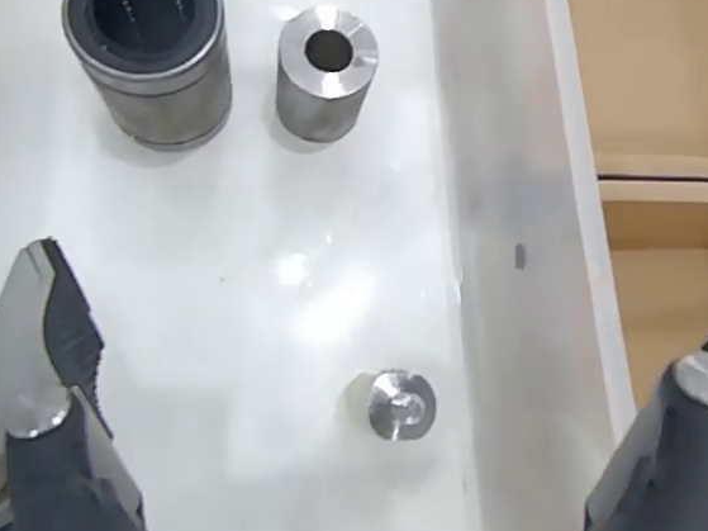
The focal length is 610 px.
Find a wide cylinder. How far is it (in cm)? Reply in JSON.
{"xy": [142, 14], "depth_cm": 22.7}
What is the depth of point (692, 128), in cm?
31.0
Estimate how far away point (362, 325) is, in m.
0.26
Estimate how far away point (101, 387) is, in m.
0.23
